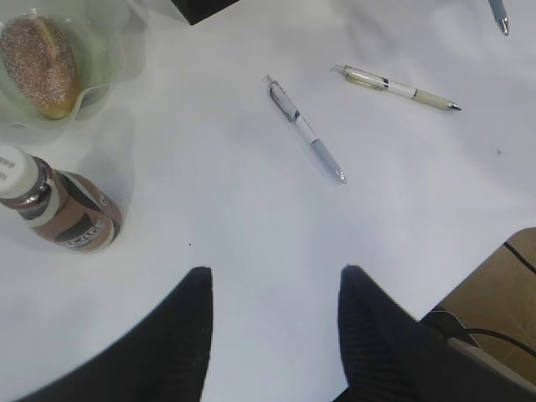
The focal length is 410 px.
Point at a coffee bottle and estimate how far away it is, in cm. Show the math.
Position in the image: (60, 204)
Endpoints: (39, 234), (66, 173)
Size in pixels = √((66 − 39)² + (234 − 173)²) = 67 px
Real size ≈ 5.2 cm
Depth = focal length × real size / size in pixels = 410 × 5.2 / 67 = 31.8 cm
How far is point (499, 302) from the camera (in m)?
1.097
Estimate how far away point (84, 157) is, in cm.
42.8
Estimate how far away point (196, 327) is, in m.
0.096
